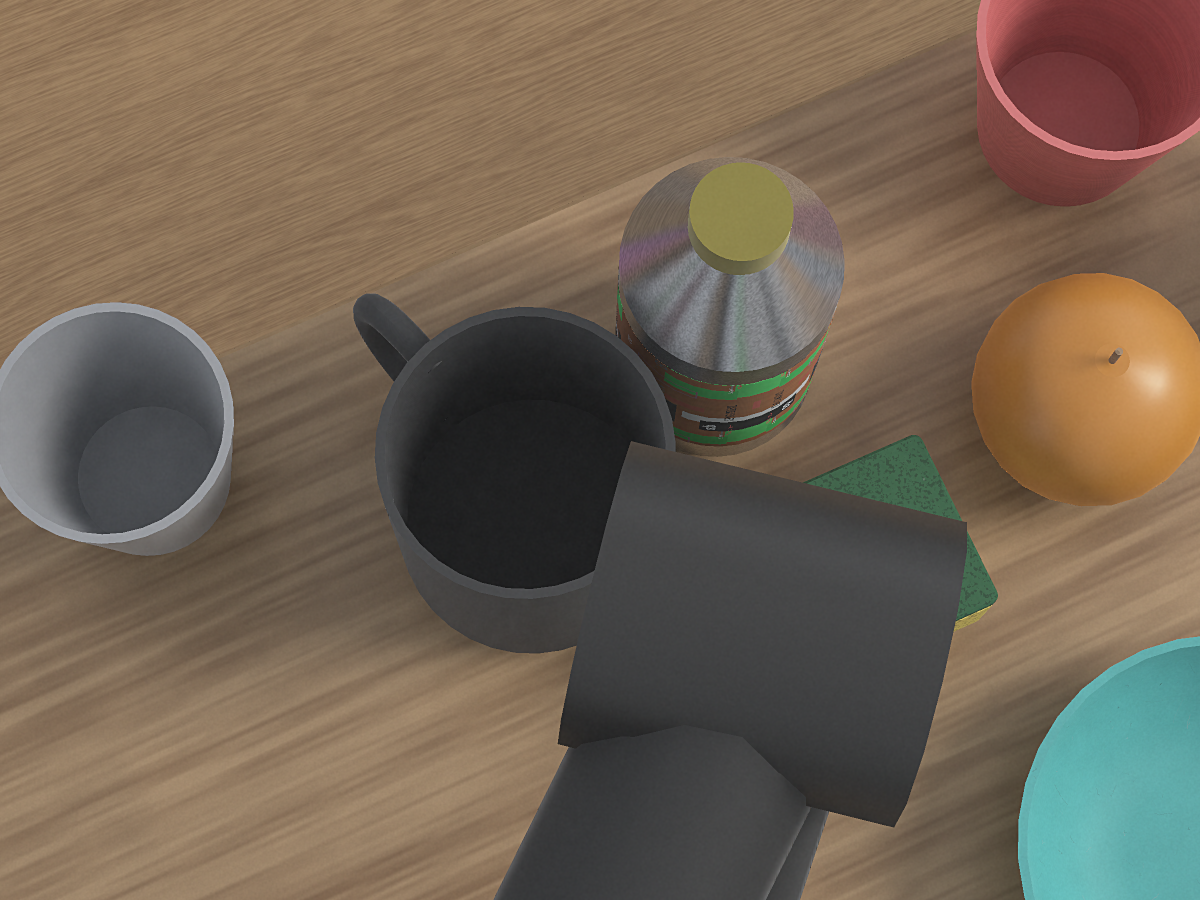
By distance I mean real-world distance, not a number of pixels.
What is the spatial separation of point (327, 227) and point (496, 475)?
2.925ft

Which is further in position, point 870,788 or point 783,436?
point 783,436

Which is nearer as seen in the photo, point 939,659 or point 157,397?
point 939,659

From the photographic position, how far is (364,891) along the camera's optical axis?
80.8cm

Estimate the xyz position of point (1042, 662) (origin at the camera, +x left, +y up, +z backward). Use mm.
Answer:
(-150, -72, -828)

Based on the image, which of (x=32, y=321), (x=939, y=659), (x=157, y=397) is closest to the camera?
(x=939, y=659)

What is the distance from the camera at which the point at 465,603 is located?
0.759 m

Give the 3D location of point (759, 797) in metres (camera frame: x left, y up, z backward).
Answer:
(-0.028, -0.061, -0.427)

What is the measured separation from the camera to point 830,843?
2.667 feet

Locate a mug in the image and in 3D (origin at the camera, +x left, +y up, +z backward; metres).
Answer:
[506, 461], at (0.032, -0.004, -0.840)

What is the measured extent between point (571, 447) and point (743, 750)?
1.381 feet

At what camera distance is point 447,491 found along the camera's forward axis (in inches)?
32.95

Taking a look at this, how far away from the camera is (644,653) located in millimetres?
420

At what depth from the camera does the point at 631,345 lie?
774 millimetres

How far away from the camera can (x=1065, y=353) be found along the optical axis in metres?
0.782

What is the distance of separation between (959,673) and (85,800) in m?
0.297

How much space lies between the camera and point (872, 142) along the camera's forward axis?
87.3 cm

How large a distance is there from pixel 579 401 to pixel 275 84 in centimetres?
95.1
